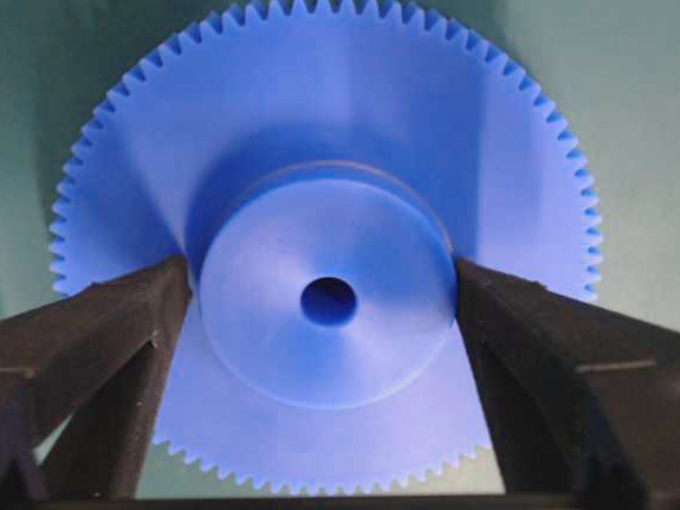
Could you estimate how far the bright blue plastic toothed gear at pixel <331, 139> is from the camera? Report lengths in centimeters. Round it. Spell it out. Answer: sixteen centimetres
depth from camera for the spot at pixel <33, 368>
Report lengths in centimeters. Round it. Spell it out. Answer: ten centimetres
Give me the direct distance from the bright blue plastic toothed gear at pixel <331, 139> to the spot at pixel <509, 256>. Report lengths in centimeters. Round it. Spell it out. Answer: five centimetres
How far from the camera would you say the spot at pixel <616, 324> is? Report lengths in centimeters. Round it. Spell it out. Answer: eleven centimetres
